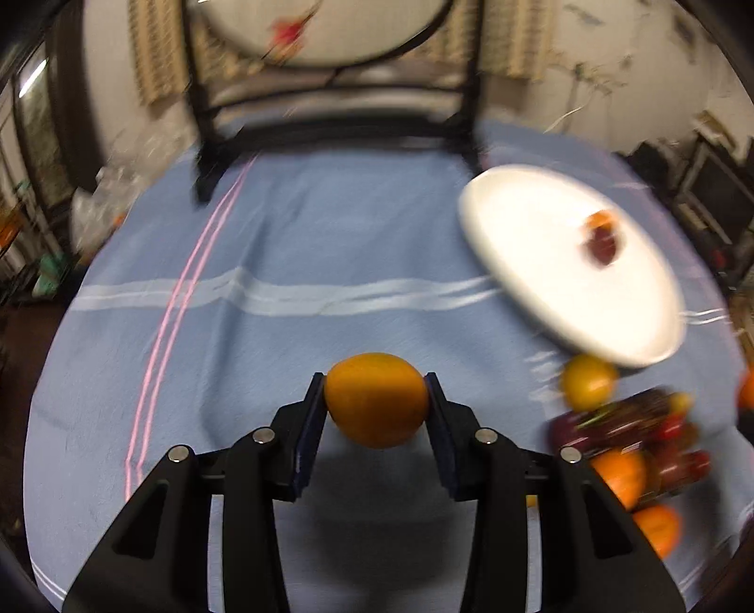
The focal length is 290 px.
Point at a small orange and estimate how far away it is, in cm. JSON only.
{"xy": [375, 394], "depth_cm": 9.6}
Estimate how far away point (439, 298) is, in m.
0.204
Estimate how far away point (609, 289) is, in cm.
21.2
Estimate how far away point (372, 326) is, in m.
0.191
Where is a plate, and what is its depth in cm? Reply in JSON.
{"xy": [618, 311], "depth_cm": 19.6}
